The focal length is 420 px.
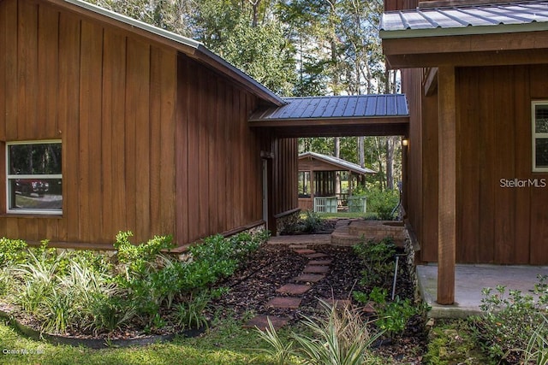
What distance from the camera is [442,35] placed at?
123 inches

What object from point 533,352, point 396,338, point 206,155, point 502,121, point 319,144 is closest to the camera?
point 533,352

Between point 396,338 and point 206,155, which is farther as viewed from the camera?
point 206,155

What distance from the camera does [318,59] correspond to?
90.3 feet

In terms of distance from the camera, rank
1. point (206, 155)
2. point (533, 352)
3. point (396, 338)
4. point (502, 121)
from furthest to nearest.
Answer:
point (206, 155) → point (502, 121) → point (396, 338) → point (533, 352)

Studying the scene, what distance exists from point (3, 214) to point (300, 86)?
70.1 feet

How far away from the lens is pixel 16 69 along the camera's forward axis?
661 centimetres

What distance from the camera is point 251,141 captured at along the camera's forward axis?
8.93 metres

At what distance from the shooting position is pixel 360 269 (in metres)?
6.41

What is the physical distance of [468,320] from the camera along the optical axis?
11.0 feet

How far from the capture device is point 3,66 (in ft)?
22.0

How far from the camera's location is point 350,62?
27.5 meters

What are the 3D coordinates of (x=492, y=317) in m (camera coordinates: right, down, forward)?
(1.59, 0.98, 3.05)

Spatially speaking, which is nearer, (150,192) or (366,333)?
(366,333)

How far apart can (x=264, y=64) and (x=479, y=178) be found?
14798 mm

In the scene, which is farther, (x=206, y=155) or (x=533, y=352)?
(x=206, y=155)

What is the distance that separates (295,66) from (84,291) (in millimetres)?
24003

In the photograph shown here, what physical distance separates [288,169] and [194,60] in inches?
267

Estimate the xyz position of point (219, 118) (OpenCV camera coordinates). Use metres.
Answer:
(-0.93, -1.10, 7.20)

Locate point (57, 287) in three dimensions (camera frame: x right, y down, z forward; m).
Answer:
(-2.35, 1.15, 4.56)

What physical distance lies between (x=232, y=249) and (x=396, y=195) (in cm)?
1404

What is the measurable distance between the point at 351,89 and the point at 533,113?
23717mm

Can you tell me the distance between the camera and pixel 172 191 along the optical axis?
5.65 meters
